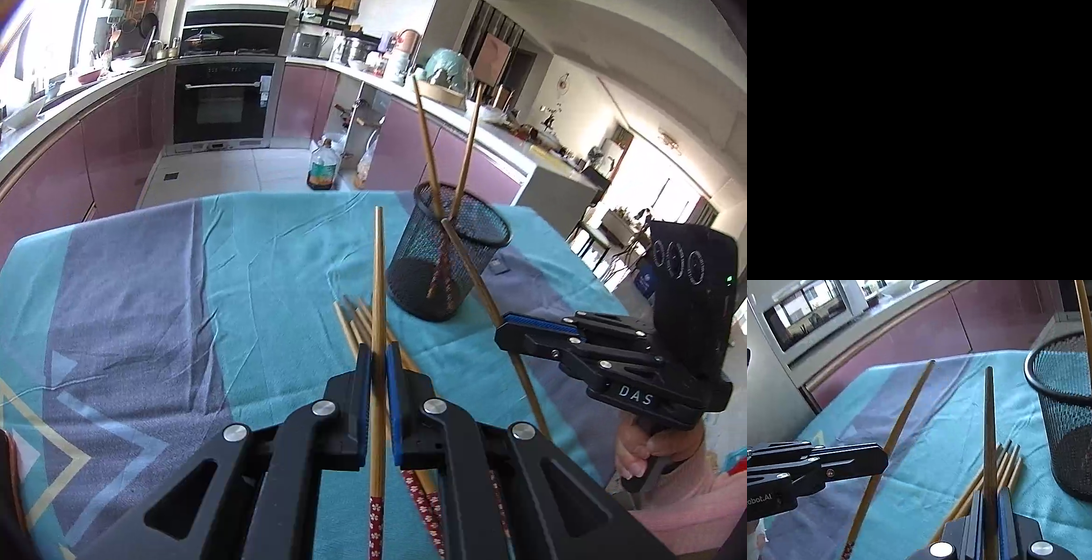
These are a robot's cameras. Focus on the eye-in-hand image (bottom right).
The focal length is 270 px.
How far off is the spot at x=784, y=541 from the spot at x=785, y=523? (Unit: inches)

1.2

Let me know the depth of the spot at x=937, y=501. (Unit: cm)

22.7

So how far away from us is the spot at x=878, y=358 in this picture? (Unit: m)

0.829

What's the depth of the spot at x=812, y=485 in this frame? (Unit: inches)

5.5

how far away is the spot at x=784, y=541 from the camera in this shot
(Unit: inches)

11.1

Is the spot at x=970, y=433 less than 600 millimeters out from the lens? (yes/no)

yes

